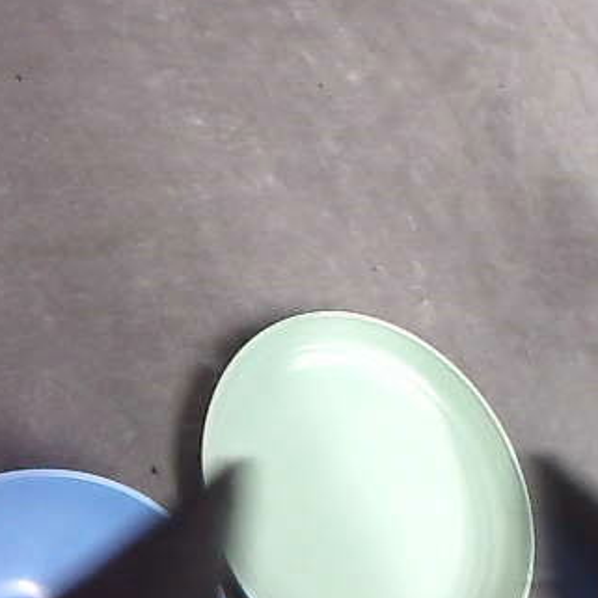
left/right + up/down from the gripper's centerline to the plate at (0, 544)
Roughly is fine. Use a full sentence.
Depth aside, aligning with the plate at (0, 544) needs a move of 151 mm left and 140 mm down.
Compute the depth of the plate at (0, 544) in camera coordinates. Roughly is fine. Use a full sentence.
The plate at (0, 544) appears at a camera distance of 327 mm.
